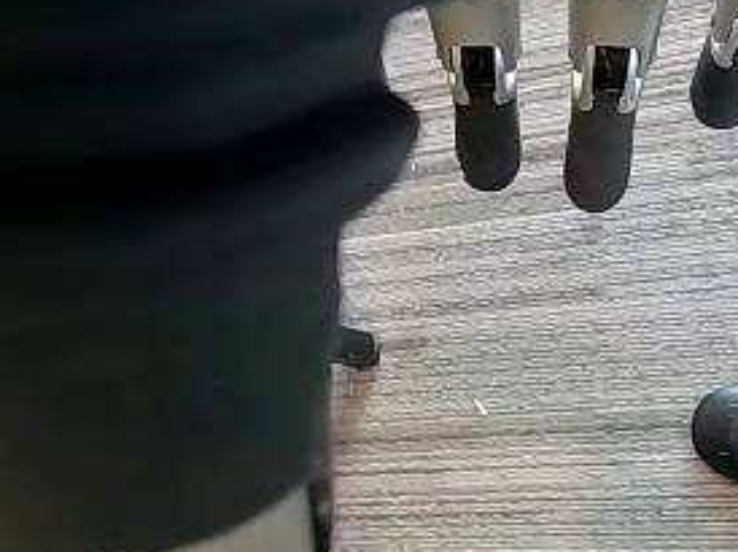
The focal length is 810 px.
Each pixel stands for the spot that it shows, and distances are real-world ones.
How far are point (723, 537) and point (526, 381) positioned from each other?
0.166 metres

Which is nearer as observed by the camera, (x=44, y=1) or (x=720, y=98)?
(x=44, y=1)

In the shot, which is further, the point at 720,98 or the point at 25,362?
the point at 720,98

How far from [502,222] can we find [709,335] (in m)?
0.176

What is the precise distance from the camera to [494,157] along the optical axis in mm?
160

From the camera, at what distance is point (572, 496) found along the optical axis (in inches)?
21.73

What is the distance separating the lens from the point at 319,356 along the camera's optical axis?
0.064 m

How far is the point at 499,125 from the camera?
15.1 cm

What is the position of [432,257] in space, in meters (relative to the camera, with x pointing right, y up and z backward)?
(0.050, 0.016, -0.635)

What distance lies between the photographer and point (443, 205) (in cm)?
63.8

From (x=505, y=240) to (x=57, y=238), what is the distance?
0.569 metres

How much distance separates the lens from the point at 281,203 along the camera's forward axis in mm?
53

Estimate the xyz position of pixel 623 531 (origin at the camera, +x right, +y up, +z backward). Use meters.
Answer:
(0.168, -0.169, -0.531)

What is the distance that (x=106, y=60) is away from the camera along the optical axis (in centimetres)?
4.6

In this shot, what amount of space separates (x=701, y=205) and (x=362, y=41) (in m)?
0.536

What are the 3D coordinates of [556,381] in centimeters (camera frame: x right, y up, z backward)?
(13.2, -7.4, -57.0)

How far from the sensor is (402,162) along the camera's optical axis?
0.197ft

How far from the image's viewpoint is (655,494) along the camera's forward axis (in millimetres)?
523

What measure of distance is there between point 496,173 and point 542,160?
17.82 inches
